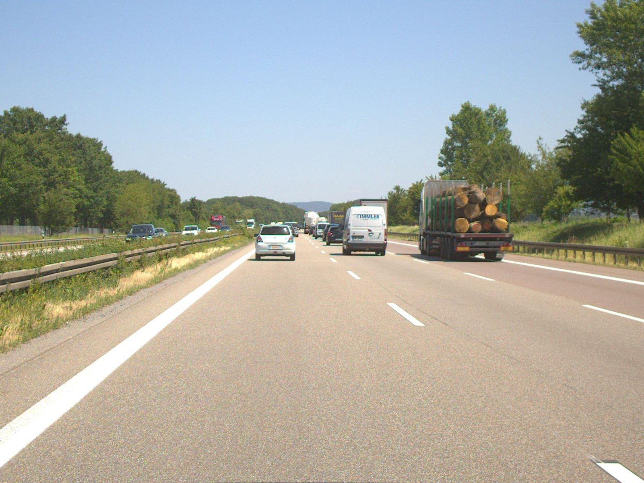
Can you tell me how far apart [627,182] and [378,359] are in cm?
6116

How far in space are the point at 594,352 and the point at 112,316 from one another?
9.03m

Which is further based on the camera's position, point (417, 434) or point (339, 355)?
point (339, 355)

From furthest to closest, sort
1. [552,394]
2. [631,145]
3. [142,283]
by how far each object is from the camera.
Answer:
[631,145] → [142,283] → [552,394]

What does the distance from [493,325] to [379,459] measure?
12628 millimetres

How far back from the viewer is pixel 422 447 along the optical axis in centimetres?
950

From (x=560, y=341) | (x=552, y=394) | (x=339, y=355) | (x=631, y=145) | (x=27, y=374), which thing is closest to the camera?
(x=552, y=394)

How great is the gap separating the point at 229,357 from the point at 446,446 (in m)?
6.51

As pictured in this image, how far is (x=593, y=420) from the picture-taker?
1107 cm

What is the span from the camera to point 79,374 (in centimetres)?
1394

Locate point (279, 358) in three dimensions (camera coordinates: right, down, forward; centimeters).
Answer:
(-49, 132, 1575)

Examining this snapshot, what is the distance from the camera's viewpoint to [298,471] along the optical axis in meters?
8.58

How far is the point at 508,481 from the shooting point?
831cm

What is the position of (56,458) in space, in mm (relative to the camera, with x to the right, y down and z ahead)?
(-1712, 1389, 8850)

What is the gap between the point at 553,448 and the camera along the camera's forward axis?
9535 mm

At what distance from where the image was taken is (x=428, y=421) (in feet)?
35.5

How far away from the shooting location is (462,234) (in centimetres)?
6158

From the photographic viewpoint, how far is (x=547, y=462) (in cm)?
898

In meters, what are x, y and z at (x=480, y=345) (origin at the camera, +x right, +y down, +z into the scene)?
(2.04, 1.32, 17.75)

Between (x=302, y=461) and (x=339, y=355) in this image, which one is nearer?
(x=302, y=461)

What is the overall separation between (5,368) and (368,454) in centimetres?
688

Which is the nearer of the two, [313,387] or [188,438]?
[188,438]

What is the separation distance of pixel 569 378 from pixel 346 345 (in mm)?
4171
